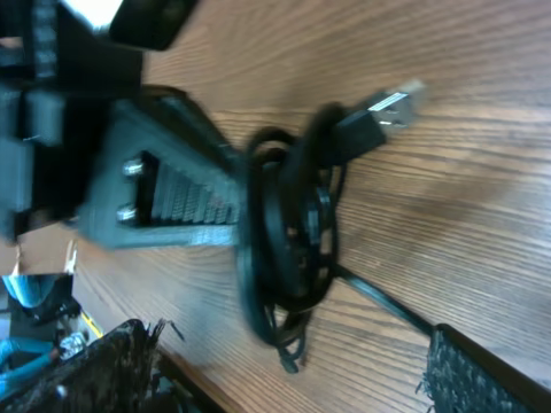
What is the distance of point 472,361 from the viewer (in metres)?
0.070

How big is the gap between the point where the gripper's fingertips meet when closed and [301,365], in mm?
303

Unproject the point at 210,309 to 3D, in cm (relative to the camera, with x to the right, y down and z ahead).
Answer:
(-8.3, 13.3, 48.7)

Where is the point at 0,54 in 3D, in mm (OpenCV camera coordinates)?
(-128, -71, 179)

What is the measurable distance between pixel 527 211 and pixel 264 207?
0.685 feet

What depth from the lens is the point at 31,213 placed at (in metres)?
0.148

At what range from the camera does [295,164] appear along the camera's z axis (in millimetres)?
113

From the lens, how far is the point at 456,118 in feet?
0.877

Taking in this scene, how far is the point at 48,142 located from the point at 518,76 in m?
0.272

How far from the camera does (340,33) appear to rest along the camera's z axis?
0.349 metres

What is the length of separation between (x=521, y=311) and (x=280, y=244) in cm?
21.1

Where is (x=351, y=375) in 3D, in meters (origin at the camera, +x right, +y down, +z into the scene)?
(0.068, 0.150, 0.326)

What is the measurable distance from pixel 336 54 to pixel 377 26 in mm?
45

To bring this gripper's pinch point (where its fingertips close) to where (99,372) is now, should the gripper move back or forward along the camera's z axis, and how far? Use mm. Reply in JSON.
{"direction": "back", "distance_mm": 26}

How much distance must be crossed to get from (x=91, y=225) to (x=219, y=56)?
39.1 cm

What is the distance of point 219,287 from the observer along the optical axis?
474 millimetres

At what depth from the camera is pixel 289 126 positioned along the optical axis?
1.297 feet

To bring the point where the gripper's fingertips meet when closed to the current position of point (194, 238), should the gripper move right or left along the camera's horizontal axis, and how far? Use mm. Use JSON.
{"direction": "left", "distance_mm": 39}

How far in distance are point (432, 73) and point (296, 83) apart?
0.148m

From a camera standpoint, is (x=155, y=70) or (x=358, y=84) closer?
(x=358, y=84)

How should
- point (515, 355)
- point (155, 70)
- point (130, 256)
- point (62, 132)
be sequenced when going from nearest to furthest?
point (62, 132) → point (515, 355) → point (155, 70) → point (130, 256)

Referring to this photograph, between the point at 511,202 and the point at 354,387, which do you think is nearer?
the point at 511,202

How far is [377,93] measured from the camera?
0.318m

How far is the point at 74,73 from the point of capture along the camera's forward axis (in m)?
0.154

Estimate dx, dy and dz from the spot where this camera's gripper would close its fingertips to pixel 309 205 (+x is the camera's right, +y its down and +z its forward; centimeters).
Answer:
(0.6, -3.5, 2.5)

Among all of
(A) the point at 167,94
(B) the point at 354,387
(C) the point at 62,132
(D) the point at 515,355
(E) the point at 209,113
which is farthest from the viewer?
(E) the point at 209,113

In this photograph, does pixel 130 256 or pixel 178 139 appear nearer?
pixel 178 139
